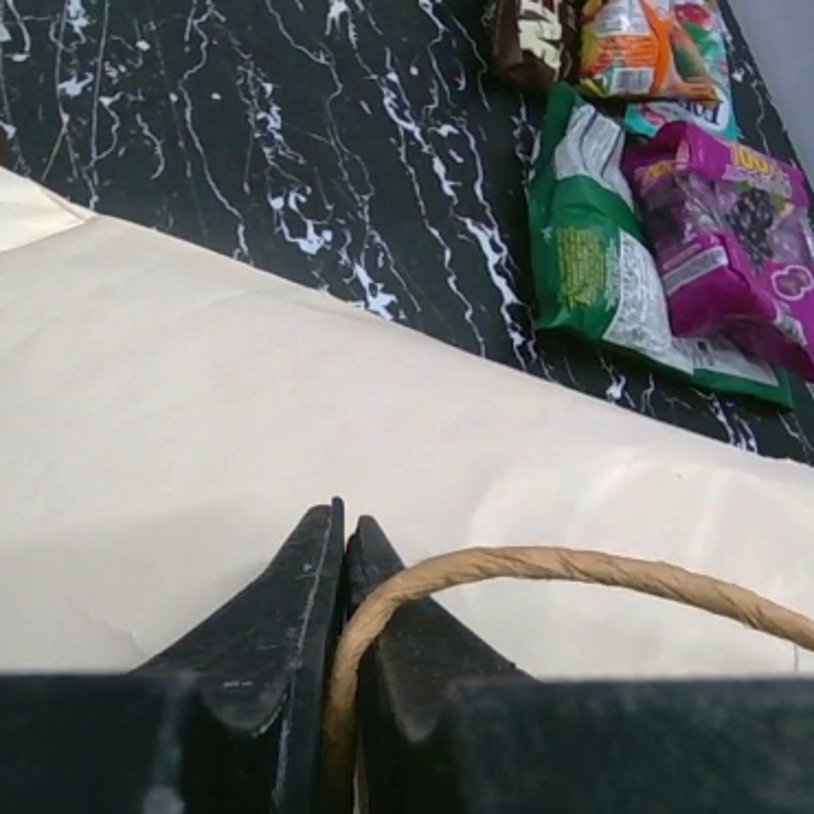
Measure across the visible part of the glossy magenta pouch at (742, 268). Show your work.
Actual size ≈ 16.8 cm
Edge pixels: (700, 128), (770, 361)
Size in the image = √((770 - 700)² + (361 - 128)²) = 243 px
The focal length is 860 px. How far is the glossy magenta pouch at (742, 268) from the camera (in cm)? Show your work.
Depth = focal length × actual size / size in the image = 860 × 16.8 / 243 = 59.5 cm
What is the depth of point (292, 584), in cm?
10.6
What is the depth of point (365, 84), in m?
0.555
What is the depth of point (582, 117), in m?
0.561
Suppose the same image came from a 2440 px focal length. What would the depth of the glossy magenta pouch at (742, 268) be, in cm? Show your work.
Depth = focal length × actual size / size in the image = 2440 × 16.8 / 243 = 168.7 cm
